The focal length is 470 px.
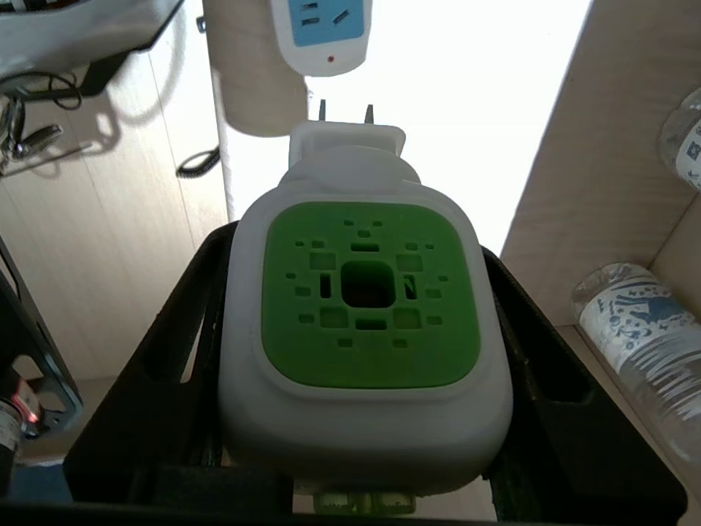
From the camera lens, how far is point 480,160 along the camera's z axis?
32.6cm

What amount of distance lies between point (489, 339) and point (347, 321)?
25 mm

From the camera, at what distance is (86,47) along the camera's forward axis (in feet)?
2.373

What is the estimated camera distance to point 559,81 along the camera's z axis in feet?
0.979

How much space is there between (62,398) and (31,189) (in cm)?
93.3

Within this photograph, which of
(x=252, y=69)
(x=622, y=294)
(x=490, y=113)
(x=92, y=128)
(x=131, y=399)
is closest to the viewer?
(x=131, y=399)

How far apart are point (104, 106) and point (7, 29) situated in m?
0.325

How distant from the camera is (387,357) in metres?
0.077

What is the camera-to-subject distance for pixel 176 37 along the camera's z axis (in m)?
0.949

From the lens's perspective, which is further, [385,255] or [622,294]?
[622,294]

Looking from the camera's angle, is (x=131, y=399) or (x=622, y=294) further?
(x=622, y=294)

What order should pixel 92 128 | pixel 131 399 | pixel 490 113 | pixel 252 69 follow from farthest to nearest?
pixel 92 128 → pixel 490 113 → pixel 252 69 → pixel 131 399

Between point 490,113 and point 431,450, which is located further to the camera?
point 490,113

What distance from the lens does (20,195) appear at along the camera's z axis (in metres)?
1.104

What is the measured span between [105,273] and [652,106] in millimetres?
1324

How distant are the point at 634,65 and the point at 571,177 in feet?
0.260

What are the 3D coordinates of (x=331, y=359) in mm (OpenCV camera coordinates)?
(-3, 16, 76)

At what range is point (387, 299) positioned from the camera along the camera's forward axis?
0.089m

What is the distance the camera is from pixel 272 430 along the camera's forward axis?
72 mm

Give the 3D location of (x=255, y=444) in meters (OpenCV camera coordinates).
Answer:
(-0.015, 0.028, 0.073)

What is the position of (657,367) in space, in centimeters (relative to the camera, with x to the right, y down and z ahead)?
(22.1, 7.6, 36.0)

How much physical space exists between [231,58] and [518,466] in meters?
0.231

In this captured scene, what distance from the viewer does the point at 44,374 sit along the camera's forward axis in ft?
1.224
